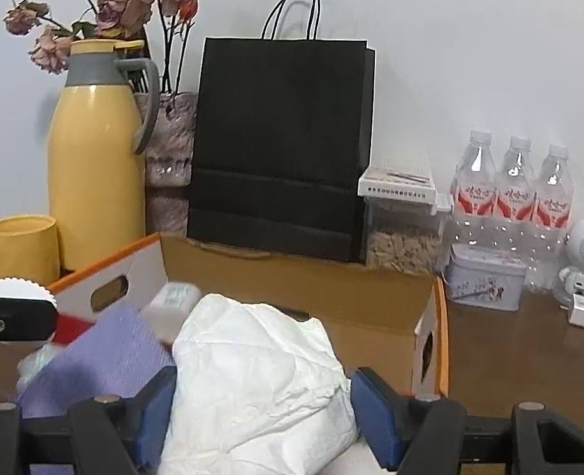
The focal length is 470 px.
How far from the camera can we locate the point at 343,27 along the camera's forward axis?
2.282 feet

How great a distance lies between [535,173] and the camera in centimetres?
65.5

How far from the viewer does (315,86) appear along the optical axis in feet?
2.046

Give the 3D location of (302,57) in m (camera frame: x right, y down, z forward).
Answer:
(0.016, -0.248, 0.623)

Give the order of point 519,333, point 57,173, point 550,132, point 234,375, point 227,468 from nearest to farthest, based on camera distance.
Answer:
1. point 227,468
2. point 234,375
3. point 519,333
4. point 57,173
5. point 550,132

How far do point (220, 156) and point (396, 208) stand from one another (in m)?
0.267

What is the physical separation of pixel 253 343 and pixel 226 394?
0.071 ft

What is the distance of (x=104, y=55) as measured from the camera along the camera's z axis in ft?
1.829

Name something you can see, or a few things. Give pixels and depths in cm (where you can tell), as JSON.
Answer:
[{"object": "crumpled white cloth", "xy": [255, 396], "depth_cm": 12.5}, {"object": "cap", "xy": [23, 292]}]

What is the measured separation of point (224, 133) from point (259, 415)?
0.603 metres

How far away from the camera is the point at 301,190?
66.1 cm

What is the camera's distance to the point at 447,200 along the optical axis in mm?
617

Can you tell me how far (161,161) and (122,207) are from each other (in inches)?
5.01

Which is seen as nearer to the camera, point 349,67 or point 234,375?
point 234,375

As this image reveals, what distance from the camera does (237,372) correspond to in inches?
5.17

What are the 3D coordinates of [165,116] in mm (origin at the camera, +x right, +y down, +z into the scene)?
(-189, -184, 687)

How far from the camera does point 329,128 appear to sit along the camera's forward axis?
24.76 inches

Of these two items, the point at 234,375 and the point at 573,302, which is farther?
the point at 573,302
